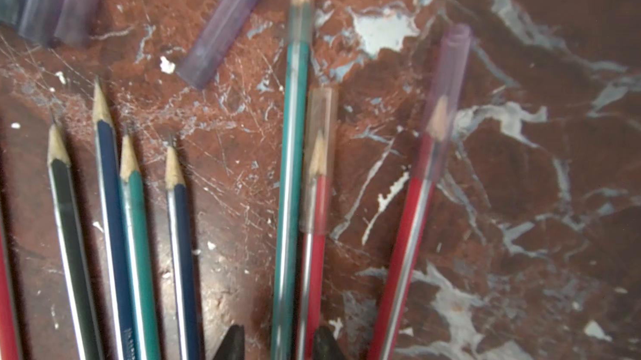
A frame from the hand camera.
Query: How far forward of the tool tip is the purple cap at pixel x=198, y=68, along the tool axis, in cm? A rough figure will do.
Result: The purple cap at pixel x=198, y=68: 4 cm.
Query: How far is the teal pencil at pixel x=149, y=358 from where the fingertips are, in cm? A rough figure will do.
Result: Looks like 5 cm.
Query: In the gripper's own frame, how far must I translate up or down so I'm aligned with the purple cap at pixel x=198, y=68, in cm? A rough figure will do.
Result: The TCP, moving up or down in the gripper's own frame to center on the purple cap at pixel x=198, y=68, needs to go 7 cm up.
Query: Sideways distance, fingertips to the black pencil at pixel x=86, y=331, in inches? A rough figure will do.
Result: Roughly 3 in to the left for the black pencil at pixel x=86, y=331.
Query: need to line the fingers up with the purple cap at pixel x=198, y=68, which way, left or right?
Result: I'm going with left.
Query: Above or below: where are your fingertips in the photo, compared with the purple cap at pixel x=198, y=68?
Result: In the photo, the fingertips are below the purple cap at pixel x=198, y=68.
